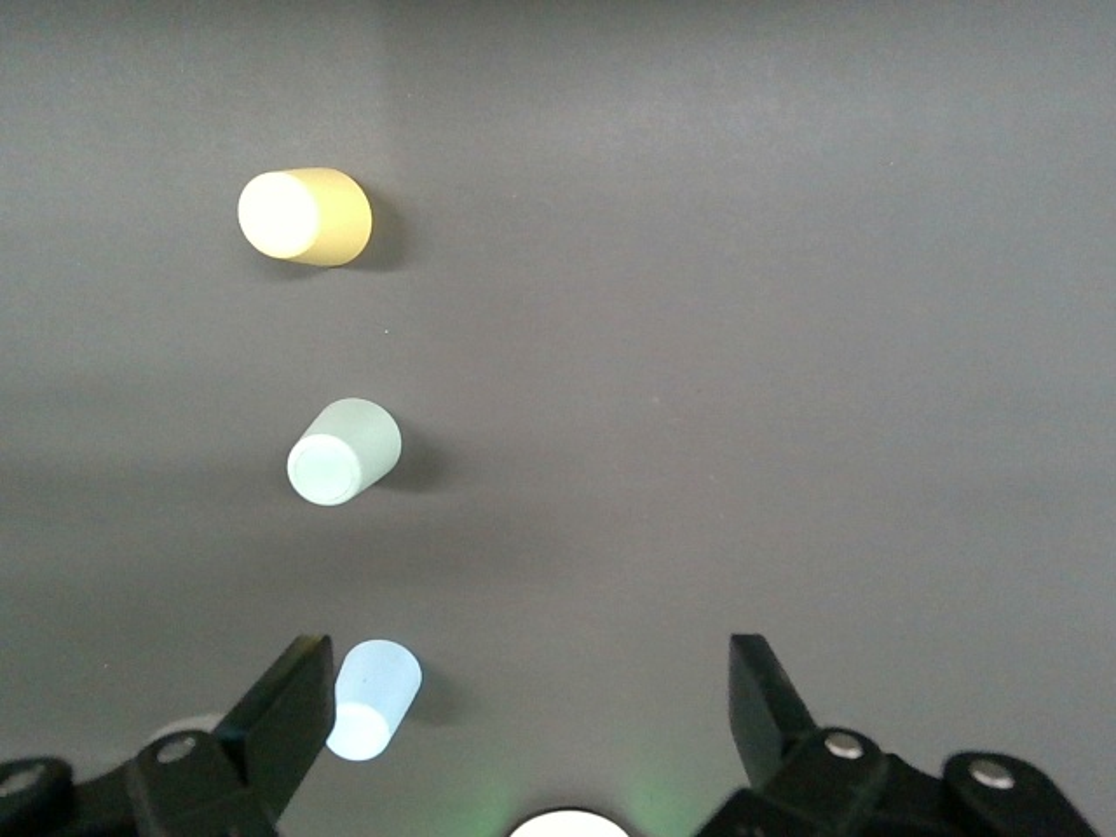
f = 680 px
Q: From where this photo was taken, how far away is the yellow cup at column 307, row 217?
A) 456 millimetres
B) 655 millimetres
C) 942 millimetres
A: A)
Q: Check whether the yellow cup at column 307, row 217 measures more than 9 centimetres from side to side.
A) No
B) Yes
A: A)
